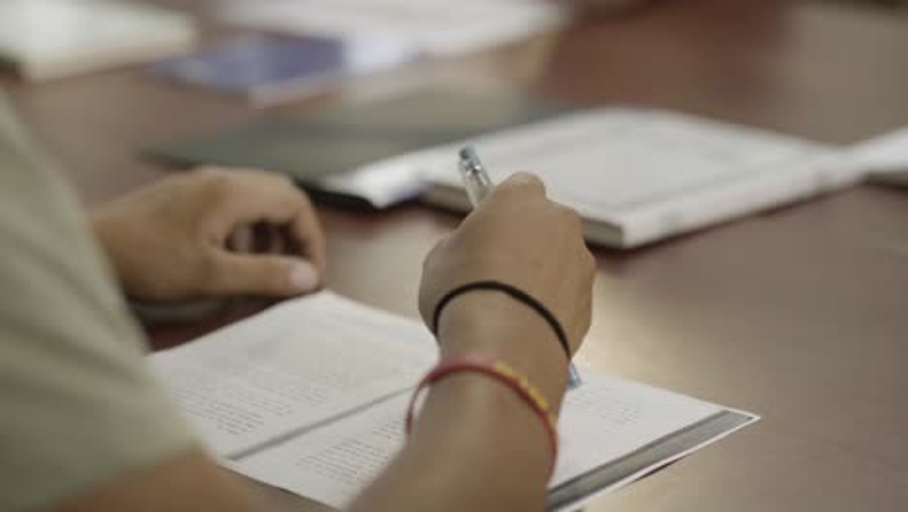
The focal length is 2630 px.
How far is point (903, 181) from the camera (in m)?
1.654
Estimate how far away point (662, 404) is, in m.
1.294
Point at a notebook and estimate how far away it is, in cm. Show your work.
Location: (647, 169)
Edges: (398, 161), (860, 173)
Apparent size = √((860 − 398)² + (173 − 161)²) = 462 px
Physical size ≈ 29.1 cm
Depth = focal length × physical size ÷ apparent size = 2630 × 29.1 ÷ 462 = 165.7 cm
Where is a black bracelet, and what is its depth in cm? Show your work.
Location: (515, 295)
Edges: (447, 293), (559, 322)
Apparent size = √((559 − 447)² + (322 − 293)²) = 116 px
Physical size ≈ 5.3 cm
Depth = focal length × physical size ÷ apparent size = 2630 × 5.3 ÷ 116 = 120.2 cm
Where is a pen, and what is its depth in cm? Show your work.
Location: (478, 194)
Edges: (460, 150), (577, 386)
Apparent size = √((577 − 460)² + (386 − 150)²) = 263 px
Physical size ≈ 13.5 cm
Depth = focal length × physical size ÷ apparent size = 2630 × 13.5 ÷ 263 = 135.0 cm
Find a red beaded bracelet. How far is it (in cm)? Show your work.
Location: (503, 379)
Edges: (431, 371), (555, 417)
Apparent size = √((555 − 431)² + (417 − 371)²) = 132 px
Physical size ≈ 5.8 cm
Depth = focal length × physical size ÷ apparent size = 2630 × 5.8 ÷ 132 = 115.6 cm
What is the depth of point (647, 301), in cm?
145.0
